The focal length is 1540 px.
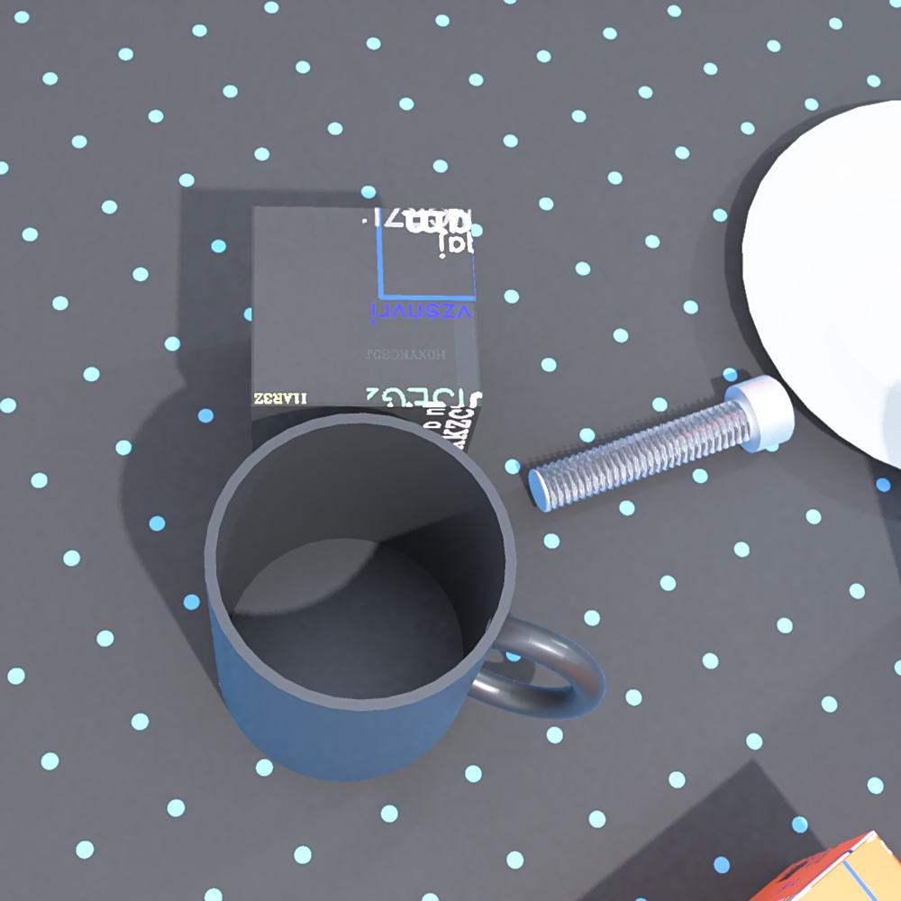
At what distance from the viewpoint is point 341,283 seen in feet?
1.509

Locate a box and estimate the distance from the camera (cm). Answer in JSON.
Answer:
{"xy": [363, 318], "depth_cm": 45.6}

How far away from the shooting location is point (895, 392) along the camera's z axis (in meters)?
0.566

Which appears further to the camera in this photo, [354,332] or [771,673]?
[771,673]

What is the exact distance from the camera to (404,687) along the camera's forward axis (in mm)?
505

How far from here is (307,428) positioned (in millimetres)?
428

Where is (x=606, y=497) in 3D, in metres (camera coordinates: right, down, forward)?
(0.055, 0.017, 0.543)

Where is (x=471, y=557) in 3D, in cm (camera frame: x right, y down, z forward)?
(0.6, 3.2, 46.8)

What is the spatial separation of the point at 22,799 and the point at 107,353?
156 mm

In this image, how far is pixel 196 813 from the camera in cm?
48.7

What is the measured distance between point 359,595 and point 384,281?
0.371 feet

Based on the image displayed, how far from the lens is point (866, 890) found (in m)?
0.426

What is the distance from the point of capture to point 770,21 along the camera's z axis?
63.0 cm

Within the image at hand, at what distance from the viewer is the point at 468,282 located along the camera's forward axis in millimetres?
465

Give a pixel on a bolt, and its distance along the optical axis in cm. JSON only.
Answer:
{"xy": [670, 444], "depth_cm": 53.2}

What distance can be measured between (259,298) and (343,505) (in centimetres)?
7.5

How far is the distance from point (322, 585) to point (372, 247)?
11.9 cm

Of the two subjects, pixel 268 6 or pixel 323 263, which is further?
pixel 268 6

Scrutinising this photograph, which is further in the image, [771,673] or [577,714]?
[771,673]
